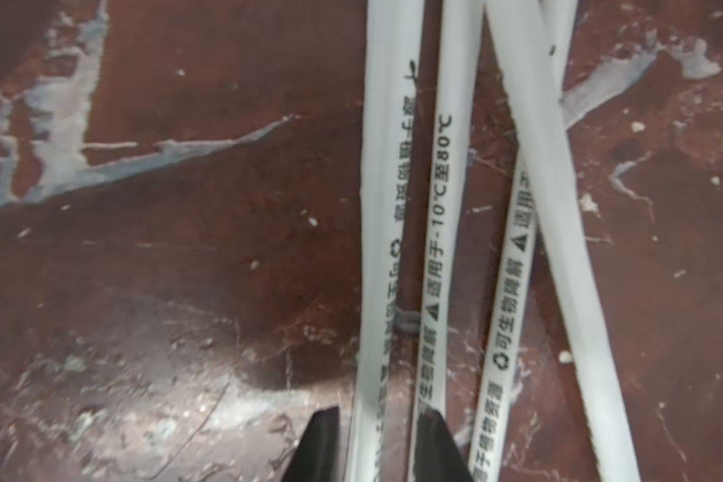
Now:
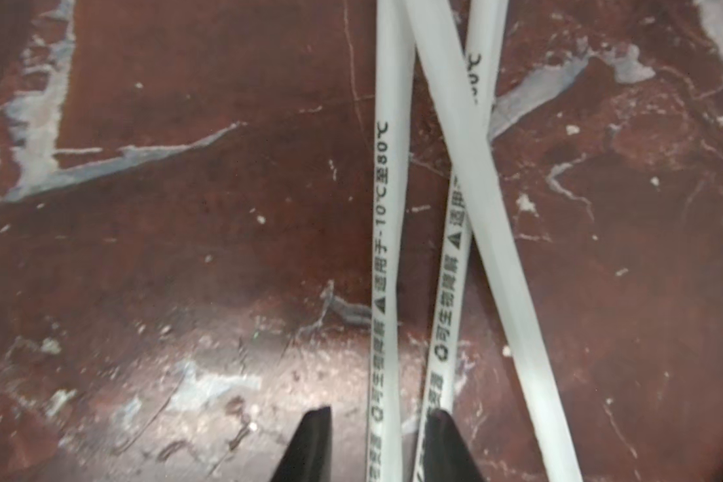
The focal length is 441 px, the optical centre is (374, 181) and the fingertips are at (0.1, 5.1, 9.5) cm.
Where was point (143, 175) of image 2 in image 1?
[183, 174]
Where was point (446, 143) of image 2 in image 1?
[518, 134]
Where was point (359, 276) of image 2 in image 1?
[413, 281]
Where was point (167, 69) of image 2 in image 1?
[212, 55]
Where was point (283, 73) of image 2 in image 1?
[341, 61]
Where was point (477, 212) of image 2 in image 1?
[547, 209]
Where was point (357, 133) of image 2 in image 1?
[416, 129]
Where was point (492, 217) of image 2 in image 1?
[563, 214]
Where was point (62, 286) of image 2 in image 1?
[89, 297]
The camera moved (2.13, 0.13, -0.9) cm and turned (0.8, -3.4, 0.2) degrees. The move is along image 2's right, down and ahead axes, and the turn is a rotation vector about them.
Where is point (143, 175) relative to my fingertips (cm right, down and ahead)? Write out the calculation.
Match in image 1: (183, 174)
Lens distortion: small
With the camera's turn undone = (183, 174) rotated by (-0.8, 3.4, -0.2) degrees = (213, 181)
Shift in x = 213 - 143 = 70 px
Pixels from centre = 213 - 374 = -161 px
Depth = (focal length × move right - pixels from centre × move ahead) / shift = (441 × 2.13 - (-161) × (-0.9)) / 70 = (939.33 - 144.9) / 70 = 794.43 / 70 = 11.3 cm
Right of the camera = (x - centre x) × depth / focal length = (143 - 374) × 11.3 / 441 = -5.9 cm
Down from the camera = (y - centre y) × depth / focal length = (175 - 181) × 11.3 / 441 = -0.2 cm
Offset = (right, down, depth) - fingertips = (-5.9, -0.2, 11.3) - (0.1, 5.1, 9.5) = (-6.0, -5.3, 1.8) cm
Between the fingers? no
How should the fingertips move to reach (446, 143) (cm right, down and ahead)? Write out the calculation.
Match in image 1: (518, 134)
Lens distortion: small
With the camera's turn undone = (518, 134) rotated by (-0.8, 3.4, -0.2) degrees = (547, 139)
Shift in x = 547 - 446 = 101 px
Pixels from centre = 547 - 374 = 173 px
Depth = (focal length × move right - pixels from centre × move ahead) / shift = (441 × 2.13 - 173 × (-0.9)) / 101 = (939.33 - (-155.7)) / 101 = 1095.03 / 101 = 10.8 cm
Right of the camera = (x - centre x) × depth / focal length = (446 - 374) × 10.8 / 441 = 1.8 cm
Down from the camera = (y - centre y) × depth / focal length = (143 - 181) × 10.8 / 441 = -0.9 cm
Offset = (right, down, depth) - fingertips = (1.8, -0.9, 10.8) - (0.1, 5.1, 9.5) = (1.7, -6.0, 1.3) cm
Between the fingers? no
